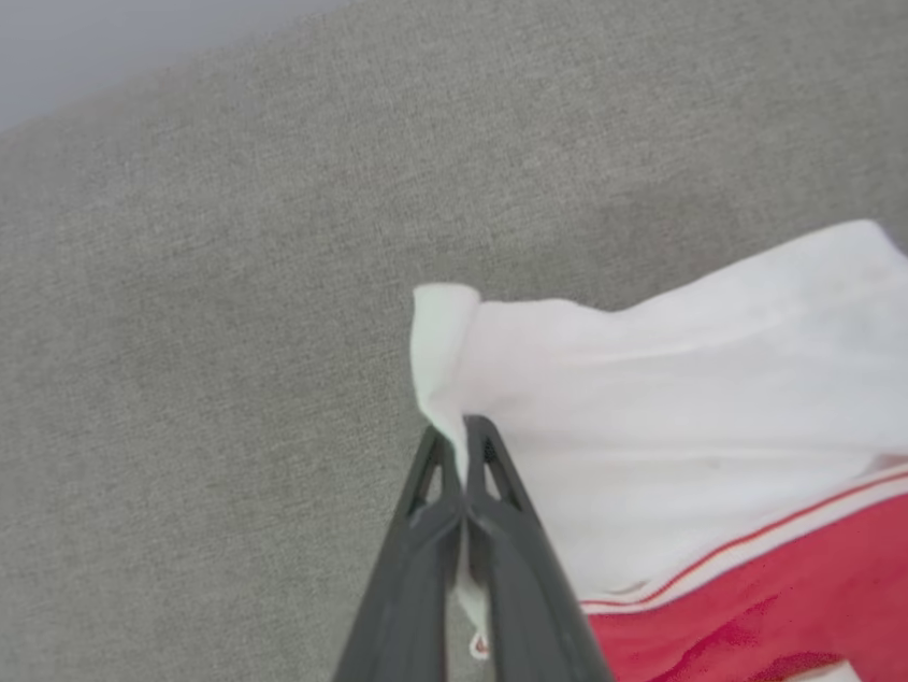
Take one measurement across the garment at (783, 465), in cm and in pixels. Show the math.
Actual span ≈ 14.4 cm
Edge pixels: (782, 246), (784, 679)
Span in pixels = √((784 − 782)² + (679 − 246)²) = 433 px
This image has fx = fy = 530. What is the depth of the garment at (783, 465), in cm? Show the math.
Depth = focal length × actual span ÷ span in pixels = 530 × 14.4 ÷ 433 = 17.6 cm
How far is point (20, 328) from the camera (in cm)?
21.7
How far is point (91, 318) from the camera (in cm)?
21.2
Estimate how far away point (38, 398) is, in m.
0.215
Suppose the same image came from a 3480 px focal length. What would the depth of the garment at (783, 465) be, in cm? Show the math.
Depth = focal length × actual span ÷ span in pixels = 3480 × 14.4 ÷ 433 = 115.7 cm
